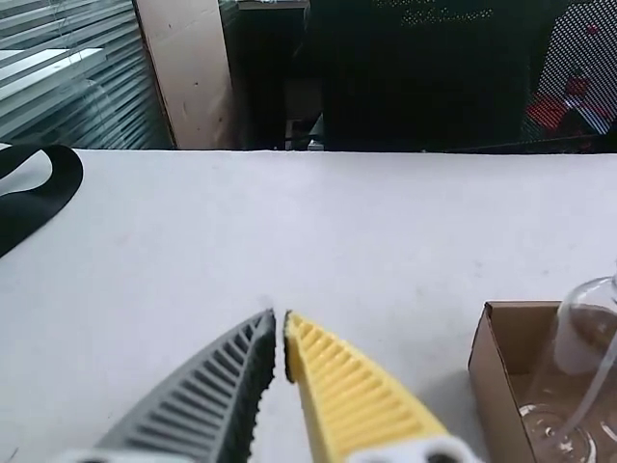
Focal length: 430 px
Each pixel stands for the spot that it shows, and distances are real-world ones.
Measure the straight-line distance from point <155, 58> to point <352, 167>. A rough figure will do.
67 centimetres

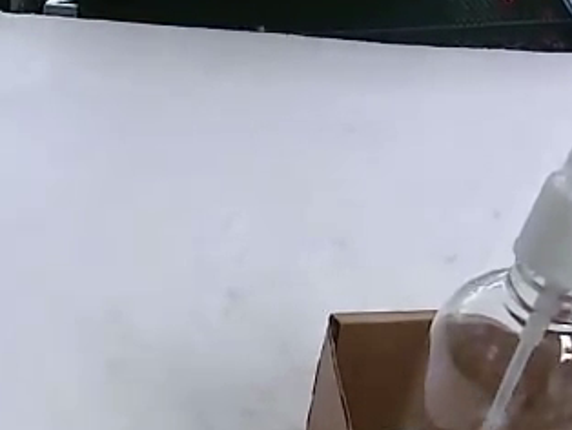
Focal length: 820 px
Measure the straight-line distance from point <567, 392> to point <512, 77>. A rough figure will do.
31 centimetres

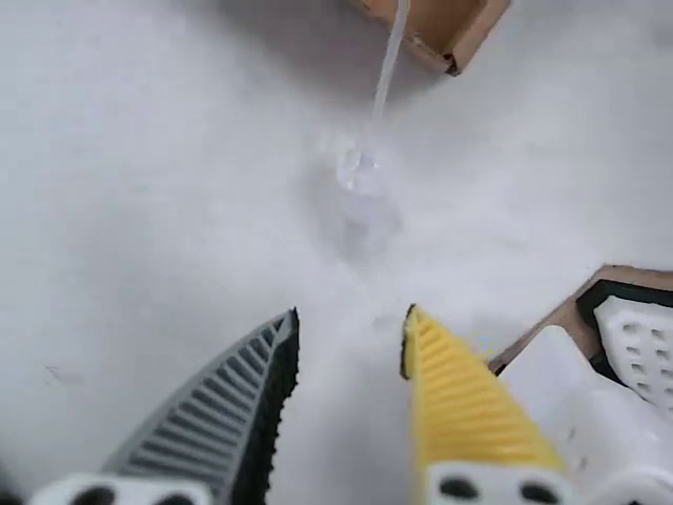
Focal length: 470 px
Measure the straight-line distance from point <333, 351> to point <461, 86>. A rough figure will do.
13 centimetres

